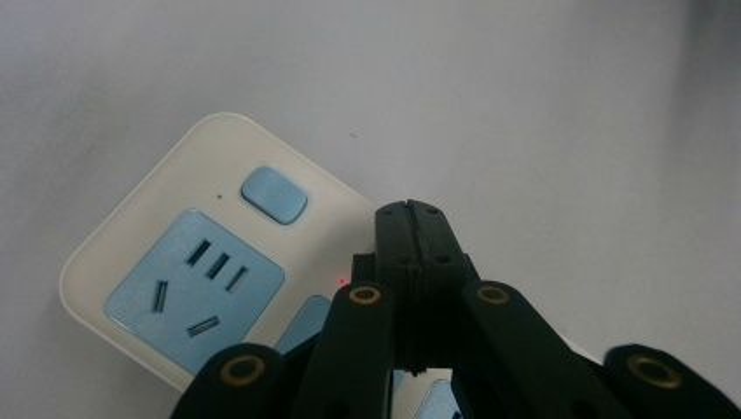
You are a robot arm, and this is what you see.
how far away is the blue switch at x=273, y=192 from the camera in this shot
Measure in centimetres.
11.1cm
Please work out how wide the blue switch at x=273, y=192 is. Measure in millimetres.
12mm
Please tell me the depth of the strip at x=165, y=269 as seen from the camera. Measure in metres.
0.102m
